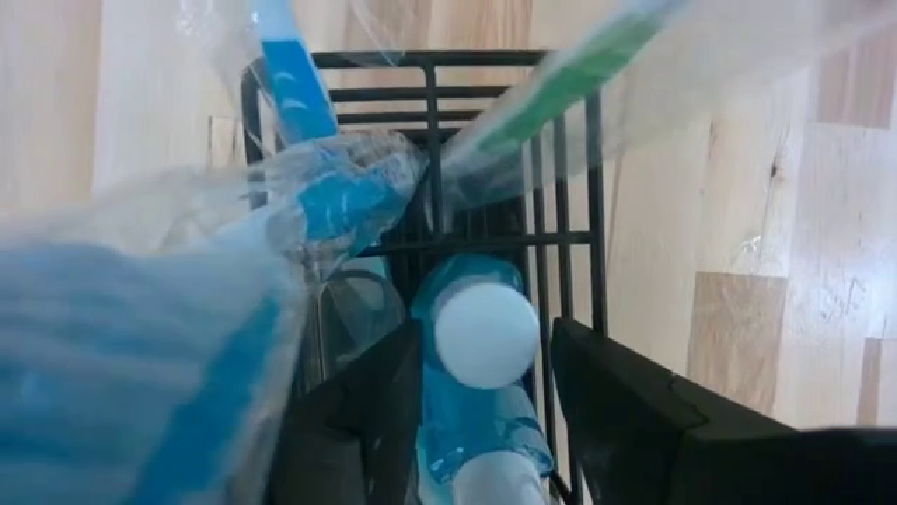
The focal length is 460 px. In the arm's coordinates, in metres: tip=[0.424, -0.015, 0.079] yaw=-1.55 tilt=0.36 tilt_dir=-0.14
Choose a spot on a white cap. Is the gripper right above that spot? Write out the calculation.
White cap: at (487, 320)
Going straight down, the gripper lands at: (493, 335)
Gap right in the picture ≈ -0.004 m
Gap up in the picture ≈ 0.006 m
Picture right, in the arm's axes = (cos(yaw), sin(yaw)) = (cos(-1.55), sin(-1.55)) = (0.021, -1.000)
Picture up, in the arm's axes = (-sin(yaw), cos(yaw)) = (1.000, 0.021)
Move = gap right * picture right + gap up * picture up = -0.004 * (0.021, -1.000) + 0.006 * (1.000, 0.021) = (0.006, 0.004) m
New position = tip + move = (0.424, -0.015) + (0.006, 0.004) = (0.430, -0.011) m
Distance to move = sqrt(0.006^2 + 0.004^2) = 0.007 m
Lined up (within 0.02 m)? 0.007 < 0.02, so yes
